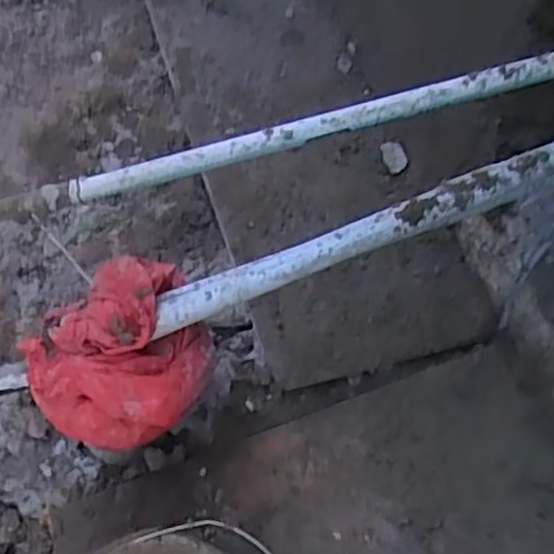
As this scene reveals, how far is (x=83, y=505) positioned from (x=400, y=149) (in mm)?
636

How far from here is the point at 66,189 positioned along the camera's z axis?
659mm

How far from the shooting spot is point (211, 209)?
102.6 cm

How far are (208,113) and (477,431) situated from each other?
58.4 cm

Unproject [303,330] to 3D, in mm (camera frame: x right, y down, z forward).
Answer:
(32, 68, 898)

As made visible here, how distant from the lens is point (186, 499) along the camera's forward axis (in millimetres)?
871

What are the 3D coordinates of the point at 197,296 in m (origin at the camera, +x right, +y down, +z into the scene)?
(-0.081, 0.020, 0.724)

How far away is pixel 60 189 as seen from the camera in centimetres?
66.2

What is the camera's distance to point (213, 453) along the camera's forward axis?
0.888 meters

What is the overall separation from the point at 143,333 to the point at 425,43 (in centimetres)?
59.0

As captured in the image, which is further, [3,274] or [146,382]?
[3,274]

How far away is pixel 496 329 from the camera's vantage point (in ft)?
3.023

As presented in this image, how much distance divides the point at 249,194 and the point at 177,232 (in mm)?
123

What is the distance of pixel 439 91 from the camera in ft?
2.074

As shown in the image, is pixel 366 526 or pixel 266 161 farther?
pixel 266 161

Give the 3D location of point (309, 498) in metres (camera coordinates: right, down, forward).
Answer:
(0.038, 0.269, 0.857)

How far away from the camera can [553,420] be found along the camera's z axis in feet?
2.739

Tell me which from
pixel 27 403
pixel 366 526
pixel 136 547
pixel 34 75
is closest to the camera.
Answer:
pixel 136 547

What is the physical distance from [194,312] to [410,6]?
54.7 cm

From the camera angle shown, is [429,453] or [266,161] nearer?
[429,453]

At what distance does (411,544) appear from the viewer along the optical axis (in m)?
0.818

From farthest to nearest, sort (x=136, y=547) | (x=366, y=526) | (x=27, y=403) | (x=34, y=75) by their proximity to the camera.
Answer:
1. (x=34, y=75)
2. (x=27, y=403)
3. (x=366, y=526)
4. (x=136, y=547)

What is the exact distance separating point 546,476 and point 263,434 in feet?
1.103
